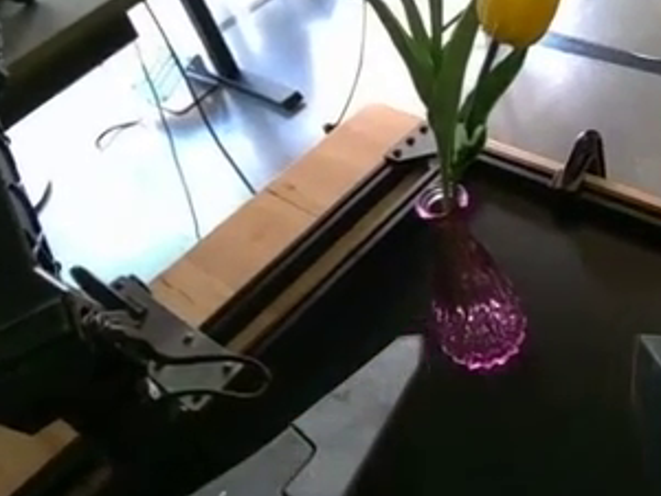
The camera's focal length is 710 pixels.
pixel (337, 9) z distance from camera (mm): 2981
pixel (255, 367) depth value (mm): 574
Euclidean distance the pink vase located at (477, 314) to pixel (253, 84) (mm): 2328
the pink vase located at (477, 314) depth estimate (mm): 500
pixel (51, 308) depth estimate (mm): 484
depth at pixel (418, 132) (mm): 720
